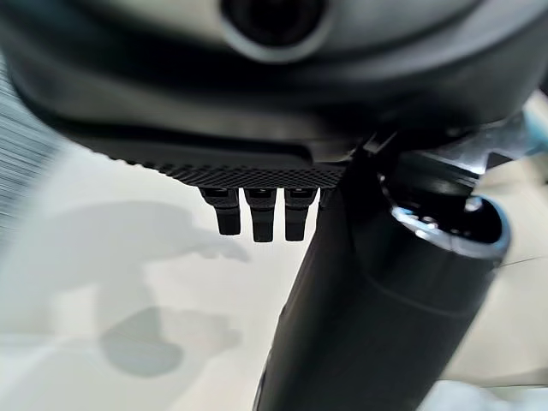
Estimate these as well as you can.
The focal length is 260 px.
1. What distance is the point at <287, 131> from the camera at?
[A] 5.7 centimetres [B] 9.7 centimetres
A
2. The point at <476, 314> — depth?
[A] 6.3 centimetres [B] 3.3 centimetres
A
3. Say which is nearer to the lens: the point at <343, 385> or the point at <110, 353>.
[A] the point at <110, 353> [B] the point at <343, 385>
B
